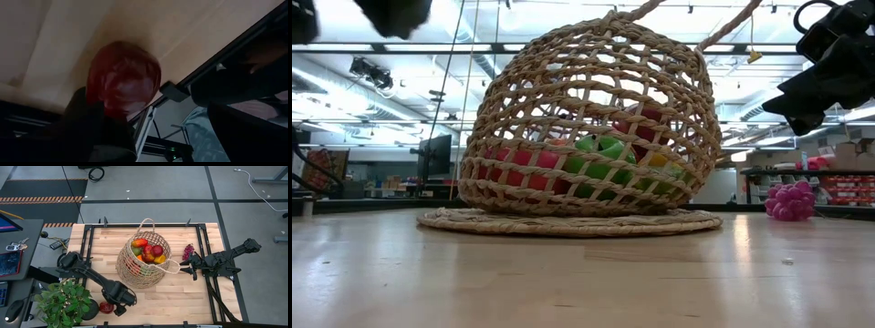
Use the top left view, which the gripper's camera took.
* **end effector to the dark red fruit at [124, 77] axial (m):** 0.025
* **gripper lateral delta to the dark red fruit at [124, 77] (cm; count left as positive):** 2.9
